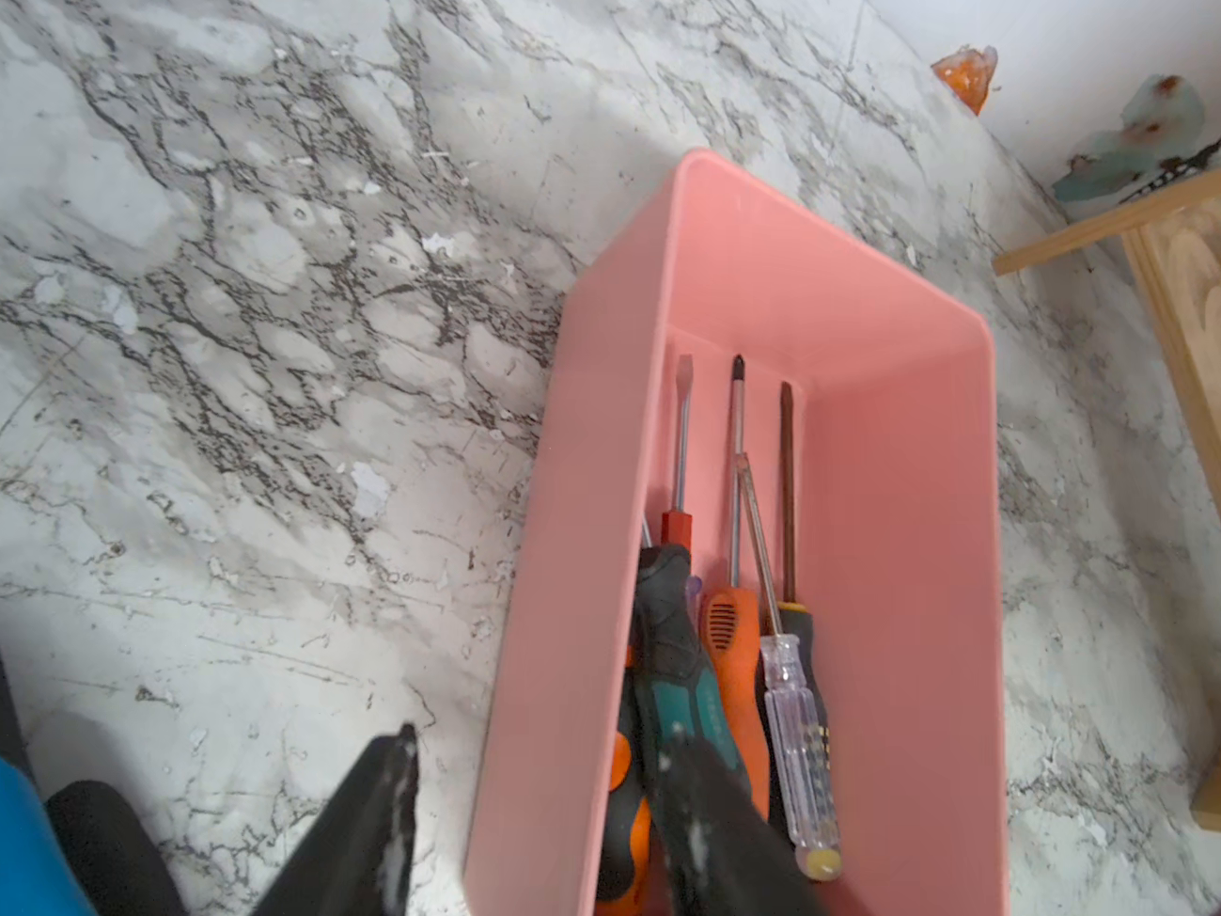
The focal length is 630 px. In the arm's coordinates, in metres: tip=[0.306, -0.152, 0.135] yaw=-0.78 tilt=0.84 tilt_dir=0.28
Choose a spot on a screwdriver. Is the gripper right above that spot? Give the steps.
Screwdriver: pixel (795, 719)
Spot straight below the gripper: (351, 666)
Gap right in the image: about 0.153 m
Gap up in the image: about -0.022 m
Image right, in the arm's axes = (cos(yaw), sin(yaw)) = (cos(-0.78), sin(-0.78)) = (0.711, -0.703)
Image up, in the arm's axes = (-sin(yaw), cos(yaw)) = (0.703, 0.711)
Move = gap right * image right + gap up * image up = 0.153 * (0.711, -0.703) + (-0.022) * (0.703, 0.711) = (0.093, -0.123) m
Target = tip + move = (0.306, -0.152) + (0.093, -0.123) = (0.399, -0.275) m
Distance to move = sqrt(0.093^2 + (-0.123)^2) = 0.154 m
Lined up (within 0.02 m)? 0.154 >= 0.02, so no
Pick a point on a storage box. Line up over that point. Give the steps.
Storage box: pixel (727, 273)
Spot straight below the gripper: (351, 666)
Gap right in the image: about 0.119 m
Gap up in the image: about 0.129 m
Image right, in the arm's axes = (cos(yaw), sin(yaw)) = (cos(-0.78), sin(-0.78)) = (0.711, -0.703)
Image up, in the arm's axes = (-sin(yaw), cos(yaw)) = (0.703, 0.711)
Move = gap right * image right + gap up * image up = 0.119 * (0.711, -0.703) + 0.129 * (0.703, 0.711) = (0.175, 0.008) m
Target = tip + move = (0.306, -0.152) + (0.175, 0.008) = (0.481, -0.144) m
Distance to move = sqrt(0.175^2 + 0.008^2) = 0.175 m
Lined up already (within 0.02 m)? 0.175 >= 0.02, so no
